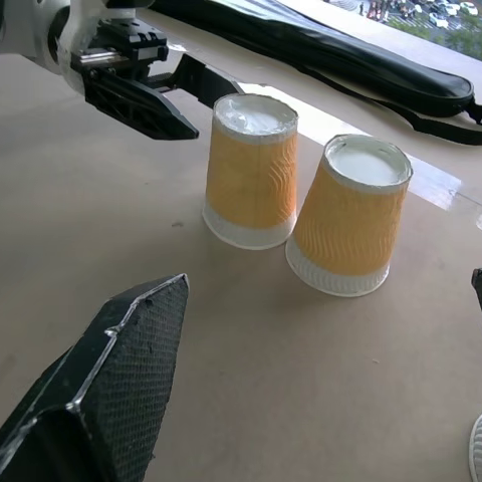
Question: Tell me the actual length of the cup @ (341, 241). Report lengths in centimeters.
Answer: 10.5 cm

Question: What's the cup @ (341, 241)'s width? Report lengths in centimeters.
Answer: 6.4 cm

